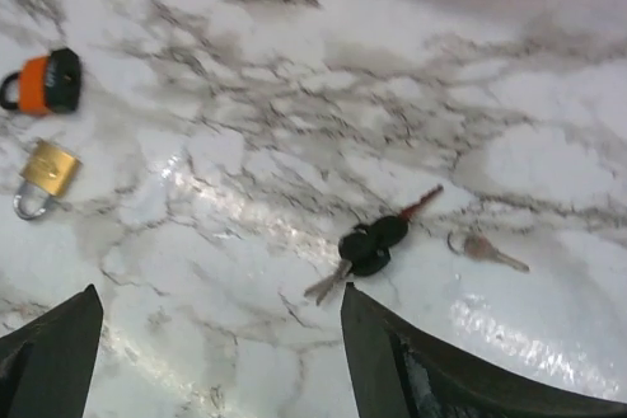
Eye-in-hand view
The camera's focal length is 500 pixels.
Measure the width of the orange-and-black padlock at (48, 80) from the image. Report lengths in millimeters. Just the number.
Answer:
41
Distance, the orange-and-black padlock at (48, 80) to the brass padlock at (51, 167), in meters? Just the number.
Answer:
0.062
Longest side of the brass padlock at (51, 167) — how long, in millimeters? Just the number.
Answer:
59
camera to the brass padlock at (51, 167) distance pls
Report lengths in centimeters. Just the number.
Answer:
35.6
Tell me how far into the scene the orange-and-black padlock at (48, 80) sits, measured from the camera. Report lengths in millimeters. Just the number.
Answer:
357
